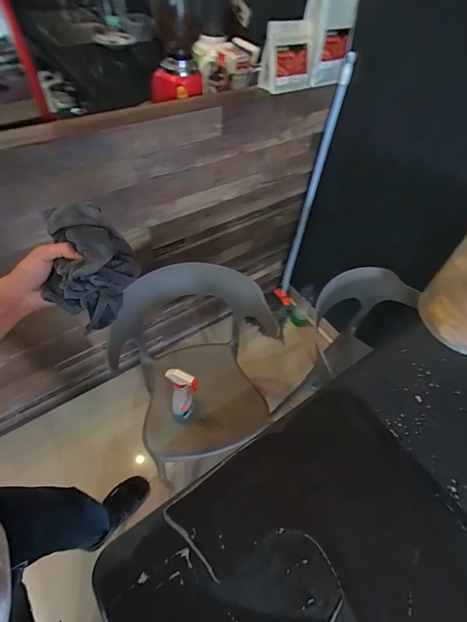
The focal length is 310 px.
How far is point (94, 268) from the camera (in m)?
0.399
